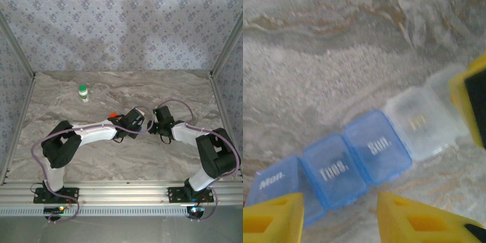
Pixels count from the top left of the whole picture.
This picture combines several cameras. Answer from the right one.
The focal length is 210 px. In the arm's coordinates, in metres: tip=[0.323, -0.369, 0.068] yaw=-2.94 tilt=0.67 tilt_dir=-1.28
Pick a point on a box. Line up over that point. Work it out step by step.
Box: at (374, 147)
Spot straight below the gripper: (343, 197)
Error right in the picture ≈ 0.018 m
Error up in the picture ≈ 0.029 m
Picture right, in the arm's axes = (cos(yaw), sin(yaw)) = (cos(-2.94), sin(-2.94)) = (-0.980, -0.200)
Picture up, in the arm's axes = (-sin(yaw), cos(yaw)) = (0.200, -0.980)
Move = error right * picture right + error up * picture up = 0.018 * (-0.980, -0.200) + 0.029 * (0.200, -0.980) = (-0.012, -0.032) m
Goal = tip + move = (0.323, -0.369) + (-0.012, -0.032) = (0.311, -0.401) m
Length of the move = sqrt((-0.012)^2 + (-0.032)^2) = 0.034 m
Lined up already (within 0.02 m)? 0.034 >= 0.02, so no
